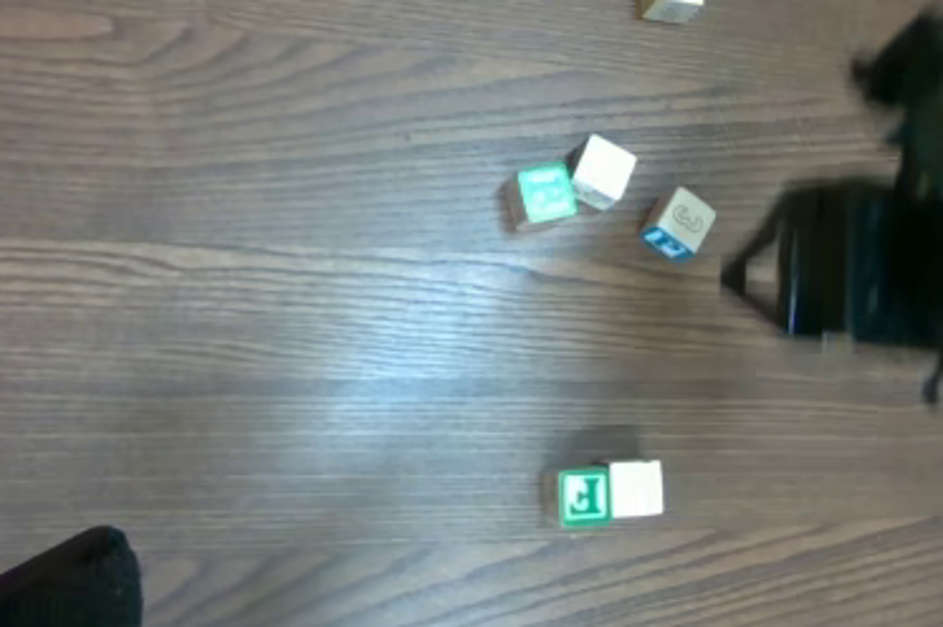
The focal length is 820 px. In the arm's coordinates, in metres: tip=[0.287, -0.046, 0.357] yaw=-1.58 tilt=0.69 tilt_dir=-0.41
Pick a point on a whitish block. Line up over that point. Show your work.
Whitish block: pixel (600, 165)
Going straight down, the gripper lands at: (343, 454)
Gap right in the picture ≈ 0.133 m
Gap up in the picture ≈ 0.164 m
Picture right, in the arm's axes = (cos(yaw), sin(yaw)) = (cos(-1.58), sin(-1.58)) = (-0.009, -1.000)
Picture up, in the arm's axes = (-sin(yaw), cos(yaw)) = (1.000, -0.009)
Move = gap right × picture right + gap up × picture up = 0.133 × (-0.009, -1.000) + 0.164 × (1.000, -0.009) = (0.163, -0.134) m
Goal = tip + move = (0.287, -0.046) + (0.163, -0.134) = (0.450, -0.180) m
Length of the move = √(0.163² + (-0.134)²) = 0.211 m
Lined up before the move (within 0.02 m)? 0.211 ≥ 0.02, so no
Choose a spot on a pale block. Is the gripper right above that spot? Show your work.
Pale block: pixel (681, 221)
Going straight down, the gripper lands at: (343, 454)
Gap right in the picture ≈ 0.184 m
Gap up in the picture ≈ 0.136 m
Picture right, in the arm's axes = (cos(yaw), sin(yaw)) = (cos(-1.58), sin(-1.58)) = (-0.009, -1.000)
Picture up, in the arm's axes = (-sin(yaw), cos(yaw)) = (1.000, -0.009)
Move = gap right × picture right + gap up × picture up = 0.184 × (-0.009, -1.000) + 0.136 × (1.000, -0.009) = (0.134, -0.185) m
Goal = tip + move = (0.287, -0.046) + (0.134, -0.185) = (0.421, -0.231) m
Length of the move = √(0.134² + (-0.185)²) = 0.228 m
Lined up (within 0.02 m)? 0.228 ≥ 0.02, so no
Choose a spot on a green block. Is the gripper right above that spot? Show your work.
Green block: pixel (585, 484)
Going straight down, the gripper lands at: (343, 454)
Gap right in the picture ≈ 0.126 m
Gap up in the picture ≈ -0.015 m
Picture right, in the arm's axes = (cos(yaw), sin(yaw)) = (cos(-1.58), sin(-1.58)) = (-0.009, -1.000)
Picture up, in the arm's axes = (-sin(yaw), cos(yaw)) = (1.000, -0.009)
Move = gap right × picture right + gap up × picture up = 0.126 × (-0.009, -1.000) + (-0.015) × (1.000, -0.009) = (-0.016, -0.126) m
Goal = tip + move = (0.287, -0.046) + (-0.016, -0.126) = (0.271, -0.172) m
Length of the move = √((-0.016)² + (-0.126)²) = 0.127 m
Lined up (within 0.02 m)? 0.127 ≥ 0.02, so no
